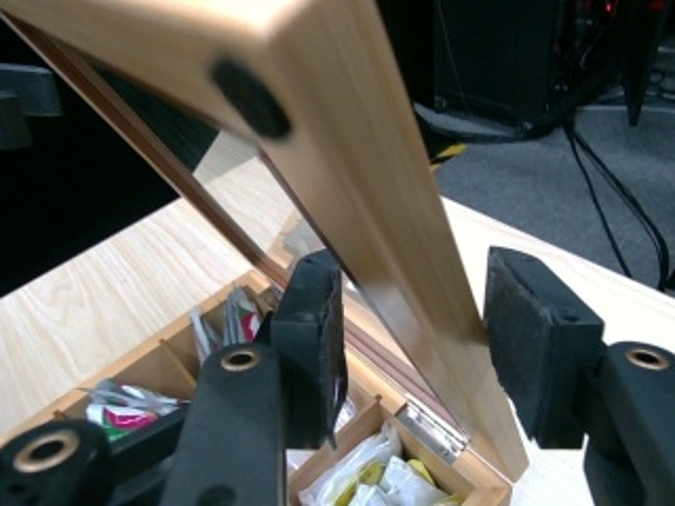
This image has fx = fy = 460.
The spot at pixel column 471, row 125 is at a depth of 173.2 cm.
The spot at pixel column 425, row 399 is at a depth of 24.2 cm.
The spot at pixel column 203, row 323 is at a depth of 31.8 cm.
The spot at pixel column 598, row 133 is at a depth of 160.3 cm.
